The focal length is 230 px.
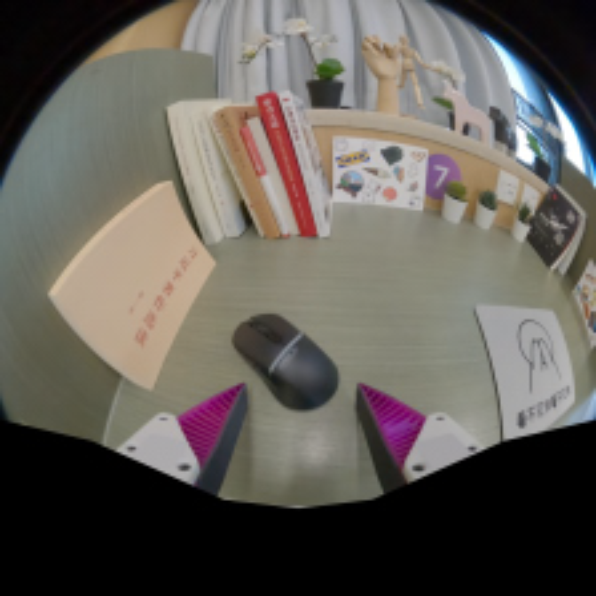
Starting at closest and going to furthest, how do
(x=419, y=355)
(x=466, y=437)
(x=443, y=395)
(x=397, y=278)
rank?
(x=466, y=437)
(x=443, y=395)
(x=419, y=355)
(x=397, y=278)

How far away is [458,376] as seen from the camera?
0.615 ft

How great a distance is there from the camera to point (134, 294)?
198 mm

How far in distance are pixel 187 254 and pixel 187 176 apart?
127 mm

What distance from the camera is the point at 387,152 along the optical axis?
385 millimetres

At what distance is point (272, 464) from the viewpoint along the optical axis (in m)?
0.151

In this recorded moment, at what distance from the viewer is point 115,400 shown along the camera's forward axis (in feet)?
0.599

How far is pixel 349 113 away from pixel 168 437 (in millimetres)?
524

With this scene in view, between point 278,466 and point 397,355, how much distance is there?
155 millimetres

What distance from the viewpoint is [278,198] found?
32.7cm

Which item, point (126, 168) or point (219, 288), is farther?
point (219, 288)

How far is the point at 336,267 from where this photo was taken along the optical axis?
31.6 centimetres

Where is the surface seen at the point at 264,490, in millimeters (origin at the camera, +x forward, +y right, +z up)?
(133, -27, -154)

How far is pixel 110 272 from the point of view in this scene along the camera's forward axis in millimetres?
168

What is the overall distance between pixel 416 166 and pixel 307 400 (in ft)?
1.587

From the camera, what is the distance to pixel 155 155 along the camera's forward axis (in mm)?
227

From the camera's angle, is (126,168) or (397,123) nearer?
(126,168)

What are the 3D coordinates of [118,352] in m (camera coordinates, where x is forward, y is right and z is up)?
(0.169, -0.174, -0.053)

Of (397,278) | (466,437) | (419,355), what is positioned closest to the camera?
(466,437)

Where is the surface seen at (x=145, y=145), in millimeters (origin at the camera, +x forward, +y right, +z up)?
(198, -199, 197)

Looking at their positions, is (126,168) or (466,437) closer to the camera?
(466,437)

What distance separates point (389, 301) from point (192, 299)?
250 mm

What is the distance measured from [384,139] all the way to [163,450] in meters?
0.541
